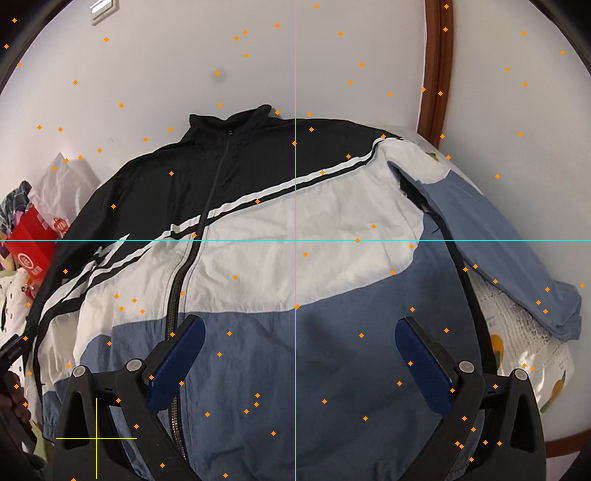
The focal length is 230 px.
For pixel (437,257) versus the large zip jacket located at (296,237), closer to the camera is pixel (437,257).
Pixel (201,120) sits 0.46 metres from the camera.
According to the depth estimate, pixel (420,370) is 0.07 metres from the camera.
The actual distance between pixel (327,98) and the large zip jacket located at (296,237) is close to 0.48 metres.
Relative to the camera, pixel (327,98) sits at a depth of 0.52 metres.
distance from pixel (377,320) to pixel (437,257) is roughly 0.10 metres
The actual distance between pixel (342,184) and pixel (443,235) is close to 0.17 metres.
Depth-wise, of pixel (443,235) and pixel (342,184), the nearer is pixel (443,235).
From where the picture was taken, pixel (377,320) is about 0.19 metres away.
